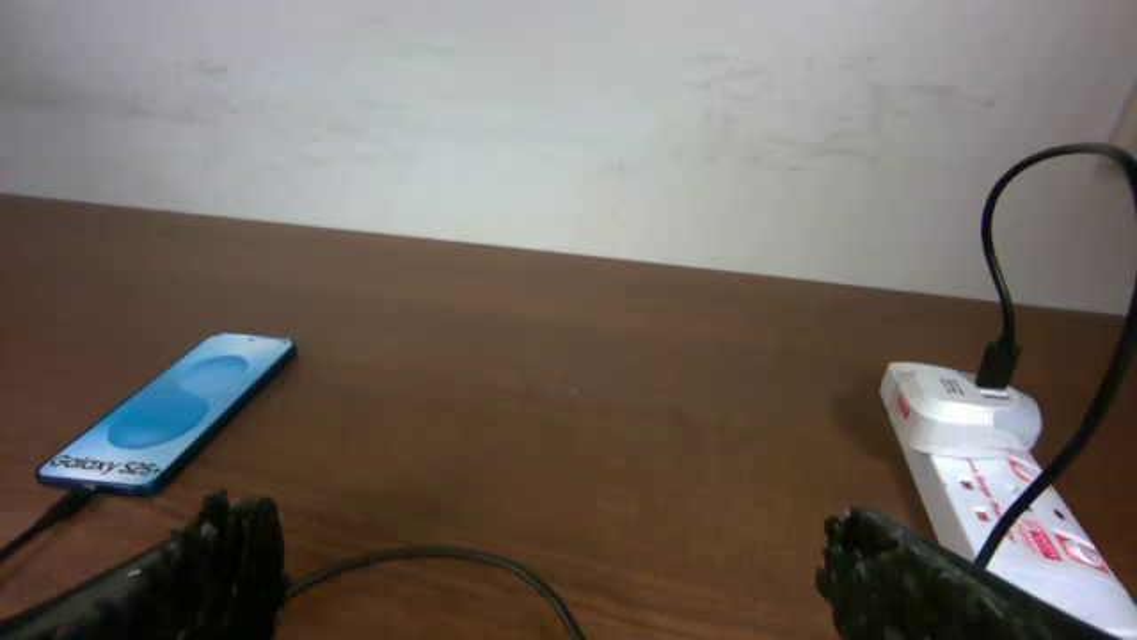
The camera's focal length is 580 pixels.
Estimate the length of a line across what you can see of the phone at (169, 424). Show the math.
Actual span ≈ 15.7 cm
Opposite edges: (89, 487), (279, 338)
Apparent span = √((279 − 89)² + (487 − 338)²) = 241 px
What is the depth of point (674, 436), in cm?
37.8
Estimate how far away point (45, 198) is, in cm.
76.4
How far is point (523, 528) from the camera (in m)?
0.308
